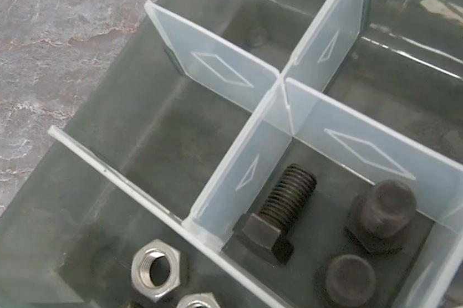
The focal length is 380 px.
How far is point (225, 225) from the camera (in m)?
0.160
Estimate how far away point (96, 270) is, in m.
0.192
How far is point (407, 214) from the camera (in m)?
0.126
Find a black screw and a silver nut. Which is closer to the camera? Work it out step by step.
Black screw: pixel (265, 230), depth ~ 15.1 cm
Silver nut: pixel (158, 264), depth ~ 18.1 cm
Comparison: 15.1 < 18.1
Answer: black screw
